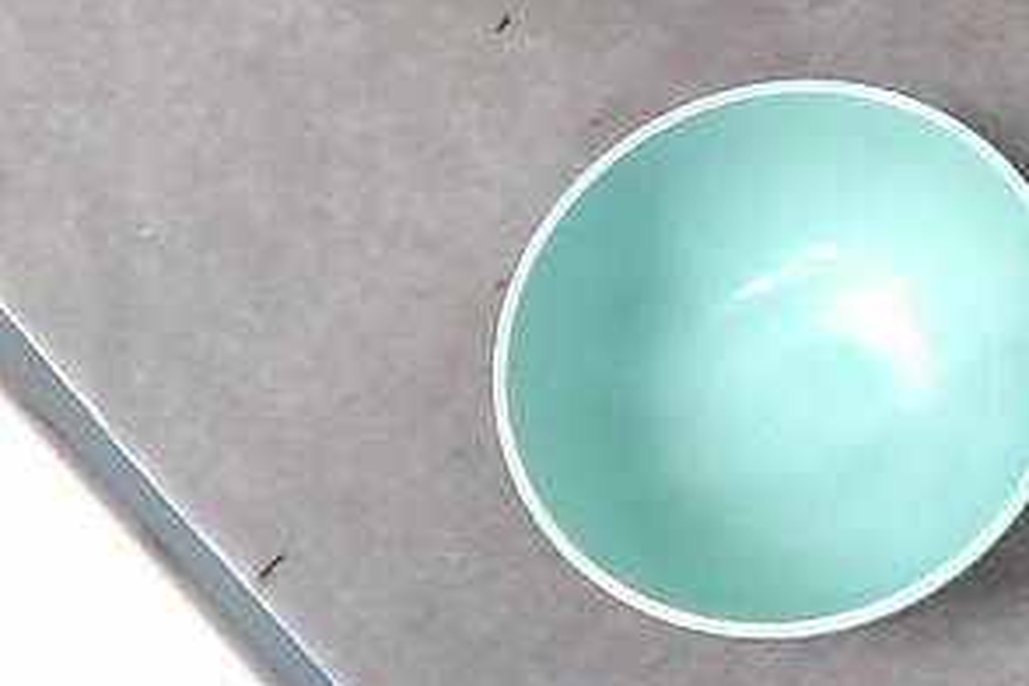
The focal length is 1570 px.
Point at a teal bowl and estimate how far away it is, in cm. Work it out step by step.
Pixel: (789, 334)
Edges: (785, 82), (785, 635)
Span in the image = 635 - 82 = 553 px
True span ≈ 12.0 cm
Distance = focal length × true span / span in the image = 1570 × 12.0 / 553 = 34.1 cm
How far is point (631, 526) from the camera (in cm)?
35.2
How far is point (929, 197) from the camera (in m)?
0.357
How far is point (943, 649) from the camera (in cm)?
34.7
